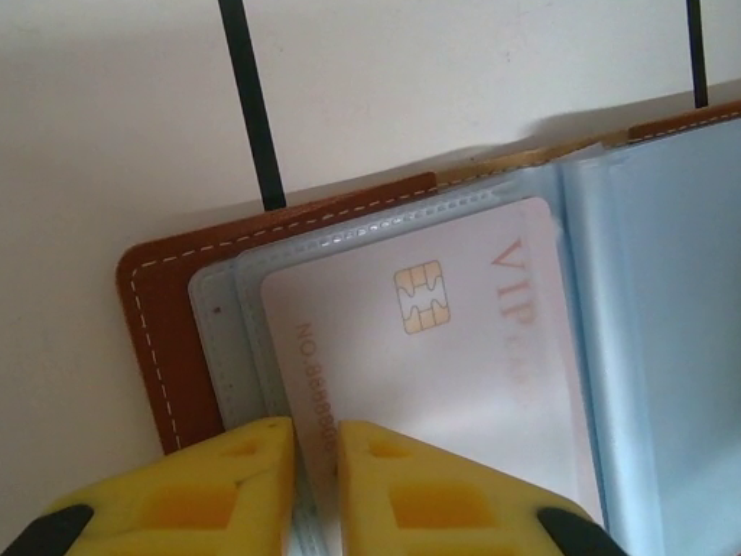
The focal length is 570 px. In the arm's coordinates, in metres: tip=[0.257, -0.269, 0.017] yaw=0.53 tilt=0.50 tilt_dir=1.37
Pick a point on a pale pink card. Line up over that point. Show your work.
Pale pink card: pixel (454, 324)
Going straight down, the gripper lands at: (315, 446)
Gap right in the picture ≈ 0.024 m
Gap up in the picture ≈ 0.019 m
Picture right, in the arm's axes = (cos(yaw), sin(yaw)) = (cos(0.53), sin(0.53)) = (0.863, 0.506)
Picture up, in the arm's axes = (-sin(yaw), cos(yaw)) = (-0.506, 0.863)
Move = gap right * picture right + gap up * picture up = 0.024 * (0.863, 0.506) + 0.019 * (-0.506, 0.863) = (0.011, 0.029) m
Goal = tip + move = (0.257, -0.269) + (0.011, 0.029) = (0.268, -0.240) m
Distance to move = sqrt(0.011^2 + 0.029^2) = 0.031 m
Lined up before moving (within 0.02 m)? 0.031 >= 0.02, so no
